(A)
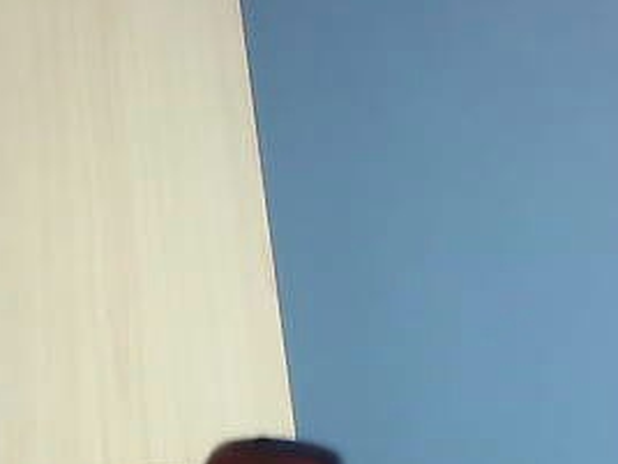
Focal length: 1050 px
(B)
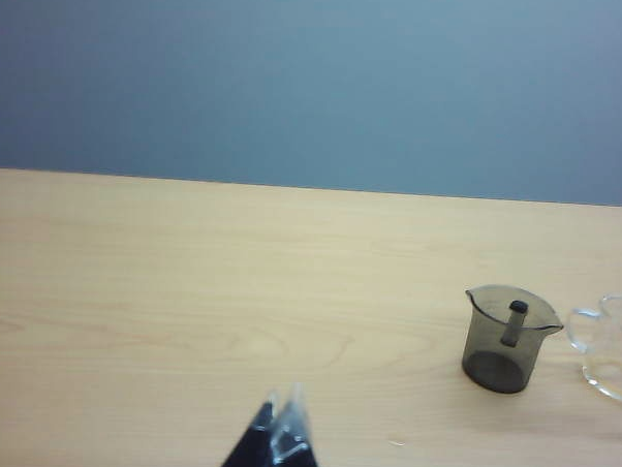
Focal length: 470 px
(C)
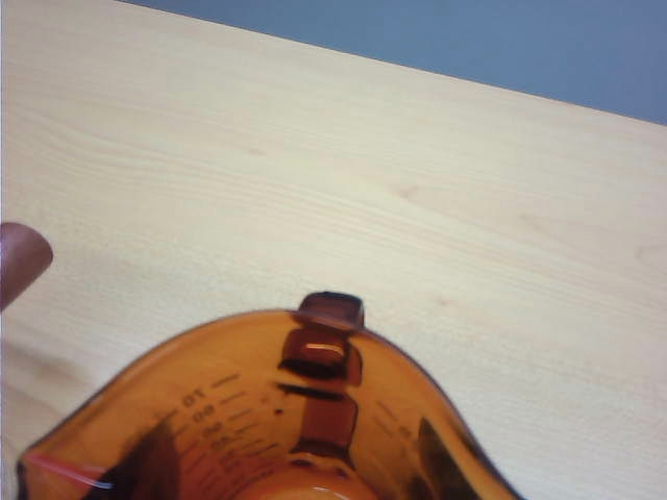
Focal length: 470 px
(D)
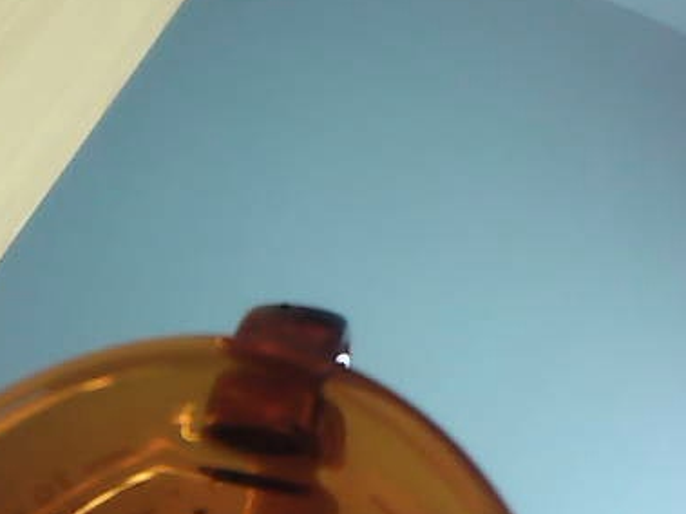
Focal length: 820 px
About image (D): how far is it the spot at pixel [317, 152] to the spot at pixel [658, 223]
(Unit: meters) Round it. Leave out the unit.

0.8

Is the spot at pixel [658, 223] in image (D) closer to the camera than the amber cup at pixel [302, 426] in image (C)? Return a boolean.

False

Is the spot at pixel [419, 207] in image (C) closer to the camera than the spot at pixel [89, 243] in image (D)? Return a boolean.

True

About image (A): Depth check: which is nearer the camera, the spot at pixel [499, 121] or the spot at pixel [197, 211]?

spot at pixel [197, 211]

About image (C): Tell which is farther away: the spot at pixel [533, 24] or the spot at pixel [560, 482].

spot at pixel [533, 24]

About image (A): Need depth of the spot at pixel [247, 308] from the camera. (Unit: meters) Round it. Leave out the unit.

0.7

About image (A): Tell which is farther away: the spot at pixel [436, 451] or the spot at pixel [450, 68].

spot at pixel [450, 68]

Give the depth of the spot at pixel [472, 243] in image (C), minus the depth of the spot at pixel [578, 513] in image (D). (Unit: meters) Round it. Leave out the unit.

-1.4

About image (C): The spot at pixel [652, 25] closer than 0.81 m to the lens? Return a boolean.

True

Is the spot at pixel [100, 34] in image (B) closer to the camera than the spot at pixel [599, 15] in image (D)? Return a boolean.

True

